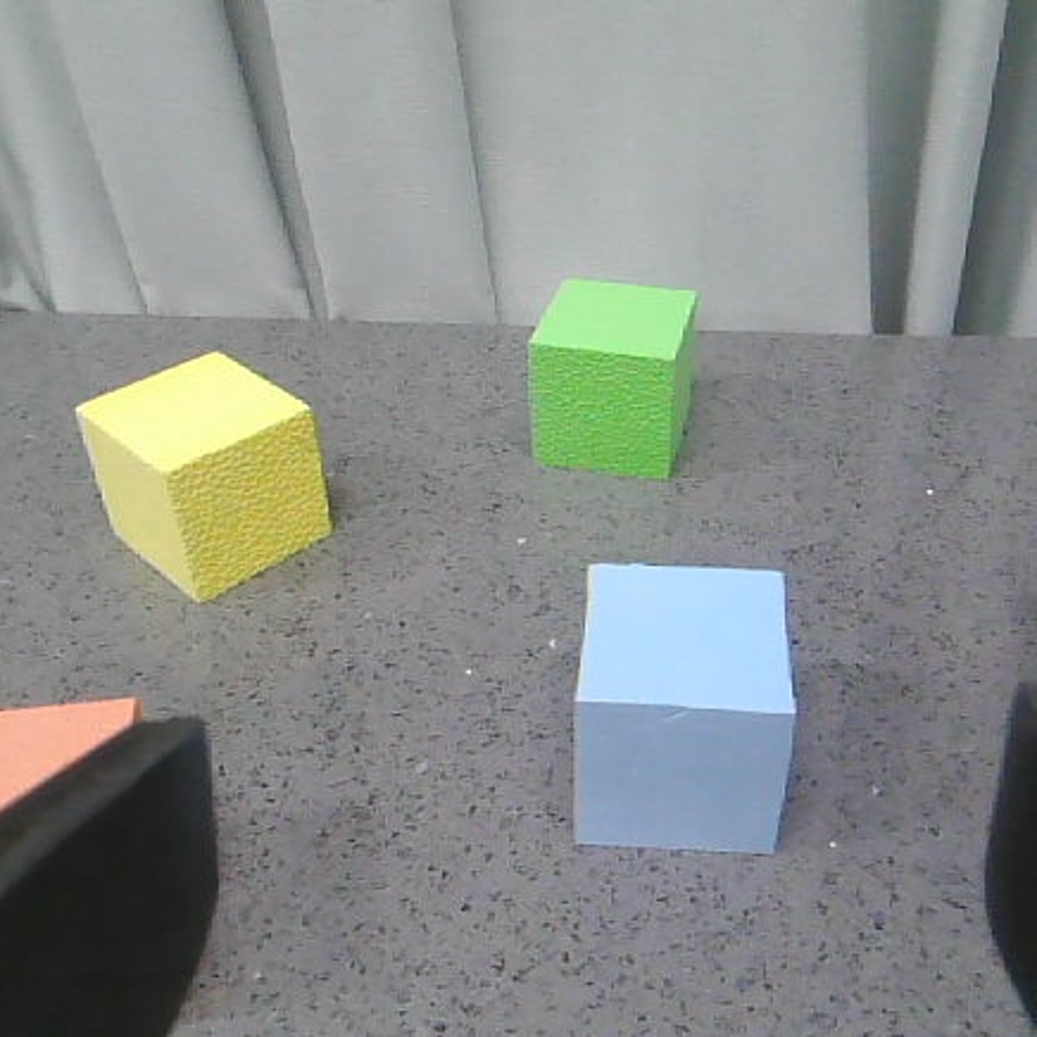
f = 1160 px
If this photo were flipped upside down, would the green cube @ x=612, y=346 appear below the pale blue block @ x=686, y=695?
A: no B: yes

B

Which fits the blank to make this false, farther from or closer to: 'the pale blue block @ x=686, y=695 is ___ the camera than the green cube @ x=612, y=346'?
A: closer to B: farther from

B

